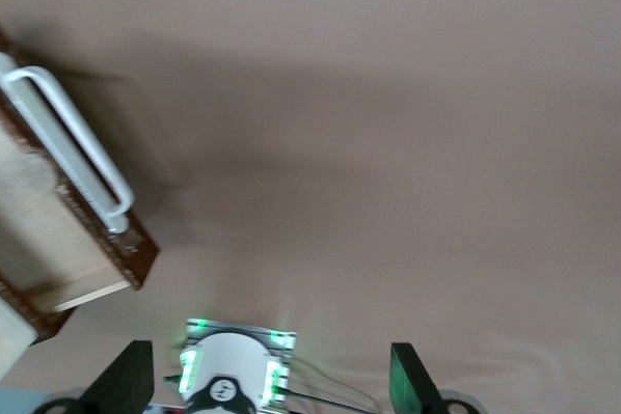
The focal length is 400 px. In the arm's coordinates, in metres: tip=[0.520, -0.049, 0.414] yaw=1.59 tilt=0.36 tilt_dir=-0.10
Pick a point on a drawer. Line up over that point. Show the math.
Drawer: at (25, 204)
Spot straight below the gripper: (301, 78)
Gap right in the image ≈ -0.313 m
Gap up in the image ≈ -0.105 m
Image right, in the arm's axes = (cos(yaw), sin(yaw)) = (cos(1.59), sin(1.59)) = (-0.019, 1.000)
Image up, in the arm's axes = (-sin(yaw), cos(yaw)) = (-1.000, -0.019)
Move = gap right × image right + gap up × image up = -0.313 × (-0.019, 1.000) + (-0.105) × (-1.000, -0.019) = (0.111, -0.311) m
Target = tip + move = (0.520, -0.049) + (0.111, -0.311) = (0.631, -0.360) m
Distance to move = √(0.111² + (-0.311)²) = 0.330 m
Lined up before moving (within 0.02 m)? 0.330 ≥ 0.02, so no
